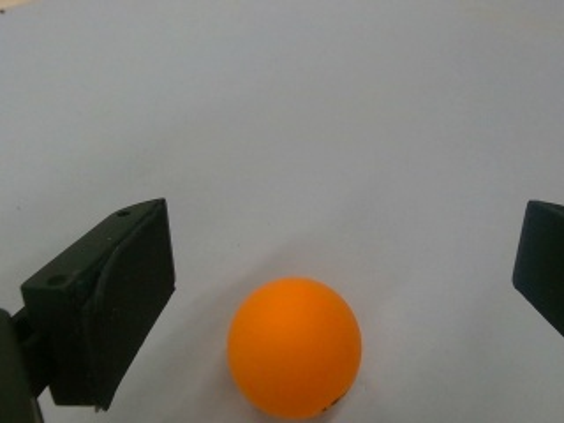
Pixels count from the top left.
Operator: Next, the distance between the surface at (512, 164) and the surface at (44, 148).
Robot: Around 0.224 m
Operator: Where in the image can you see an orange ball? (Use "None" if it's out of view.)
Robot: (295, 348)
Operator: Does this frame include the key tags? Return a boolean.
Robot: False
